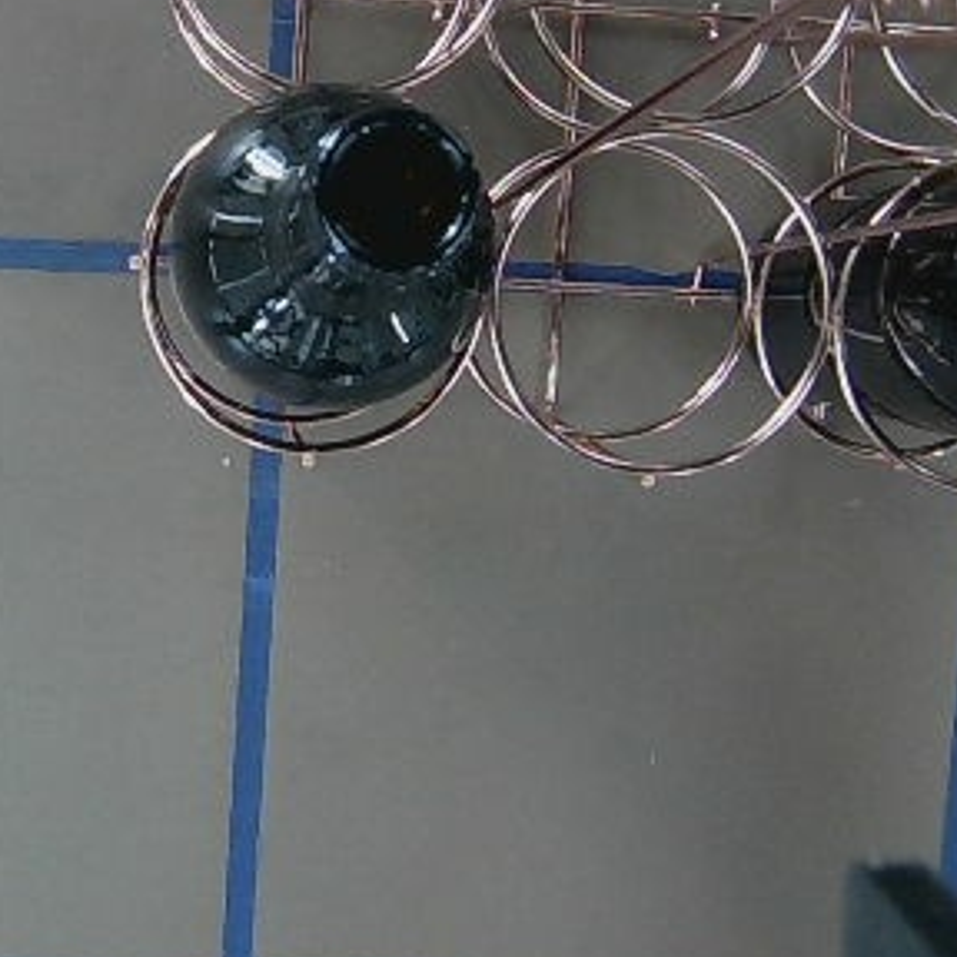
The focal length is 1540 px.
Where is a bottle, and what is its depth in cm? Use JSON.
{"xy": [333, 214], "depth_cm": 23.7}
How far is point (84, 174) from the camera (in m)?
0.487
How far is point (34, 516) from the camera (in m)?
0.495
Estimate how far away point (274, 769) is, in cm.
50.4
